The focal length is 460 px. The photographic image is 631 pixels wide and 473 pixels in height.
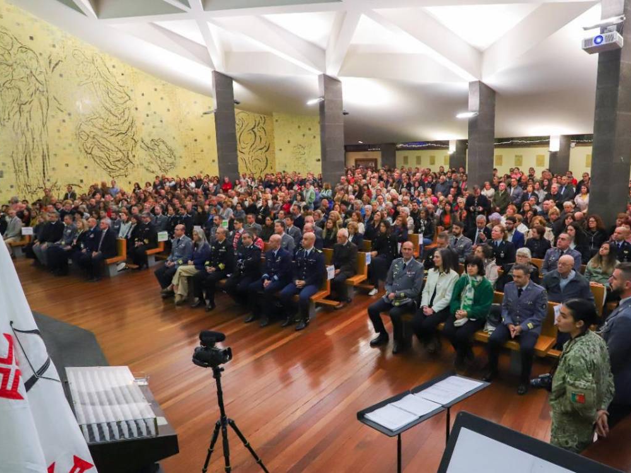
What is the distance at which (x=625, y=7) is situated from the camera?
6.48m

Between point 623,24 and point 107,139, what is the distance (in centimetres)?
1448

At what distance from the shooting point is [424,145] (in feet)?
71.5

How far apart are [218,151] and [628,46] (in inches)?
459

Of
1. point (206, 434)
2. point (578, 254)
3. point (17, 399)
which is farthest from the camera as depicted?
point (578, 254)

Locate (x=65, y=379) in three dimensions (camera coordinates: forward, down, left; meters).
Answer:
(3.60, 1.10, 1.90)

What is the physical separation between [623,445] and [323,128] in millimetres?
11962

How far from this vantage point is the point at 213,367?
2.52m

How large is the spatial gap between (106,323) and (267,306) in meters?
2.16

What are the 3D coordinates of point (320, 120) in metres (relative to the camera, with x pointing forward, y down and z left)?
(13.86, -3.51, -0.18)

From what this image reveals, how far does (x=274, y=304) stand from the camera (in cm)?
608

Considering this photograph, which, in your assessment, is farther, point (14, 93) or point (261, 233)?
point (14, 93)

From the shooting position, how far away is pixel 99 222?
9587mm

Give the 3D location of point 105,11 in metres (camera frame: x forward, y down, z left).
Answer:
(11.64, -5.58, 5.18)

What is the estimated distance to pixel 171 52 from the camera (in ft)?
44.1

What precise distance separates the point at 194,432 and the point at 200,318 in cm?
275

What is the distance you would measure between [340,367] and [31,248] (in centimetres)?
836

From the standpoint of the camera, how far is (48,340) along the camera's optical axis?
475 cm

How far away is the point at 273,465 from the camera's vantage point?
3212 mm

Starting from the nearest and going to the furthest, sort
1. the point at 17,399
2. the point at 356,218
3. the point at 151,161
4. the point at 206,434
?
the point at 17,399 → the point at 206,434 → the point at 356,218 → the point at 151,161

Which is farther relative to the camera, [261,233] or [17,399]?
[261,233]

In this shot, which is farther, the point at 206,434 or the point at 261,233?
the point at 261,233

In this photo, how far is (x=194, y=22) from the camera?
12.7m
